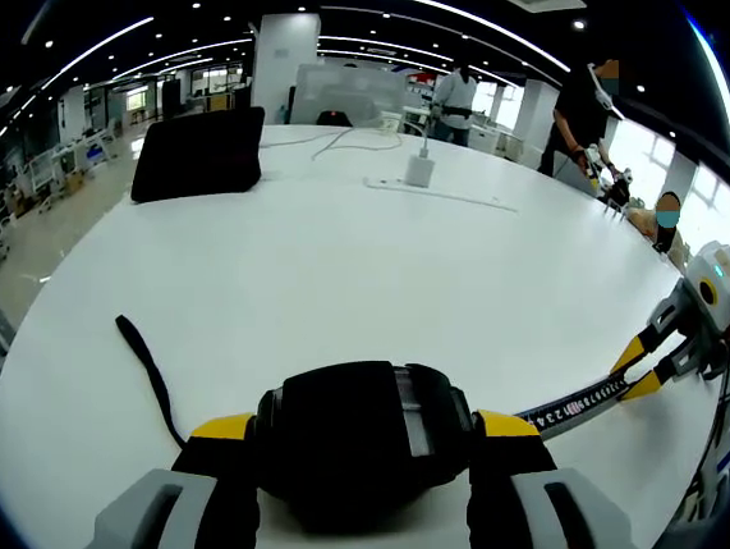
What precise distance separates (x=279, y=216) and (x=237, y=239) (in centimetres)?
6.6

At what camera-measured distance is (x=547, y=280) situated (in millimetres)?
298

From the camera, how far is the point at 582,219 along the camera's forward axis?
0.609 meters

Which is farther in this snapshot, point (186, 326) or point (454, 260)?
point (454, 260)

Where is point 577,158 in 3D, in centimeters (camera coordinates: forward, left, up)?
(105.8, -116.8, 67.8)

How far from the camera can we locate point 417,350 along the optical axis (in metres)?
0.193

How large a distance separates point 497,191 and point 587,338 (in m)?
0.431

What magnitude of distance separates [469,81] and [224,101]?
14.574 feet

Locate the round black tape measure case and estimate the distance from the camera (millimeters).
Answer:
(363, 447), 63 millimeters

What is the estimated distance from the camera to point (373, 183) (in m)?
0.441

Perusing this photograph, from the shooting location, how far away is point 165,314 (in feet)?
0.596

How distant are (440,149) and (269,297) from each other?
81.5 cm

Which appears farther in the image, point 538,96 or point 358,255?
point 538,96

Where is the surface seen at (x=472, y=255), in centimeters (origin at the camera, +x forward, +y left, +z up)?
(30.9, -12.9, 2.5)

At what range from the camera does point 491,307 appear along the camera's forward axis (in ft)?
0.789

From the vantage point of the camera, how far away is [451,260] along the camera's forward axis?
293 mm

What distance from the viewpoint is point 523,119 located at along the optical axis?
15.087 feet

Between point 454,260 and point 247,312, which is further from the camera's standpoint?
point 454,260
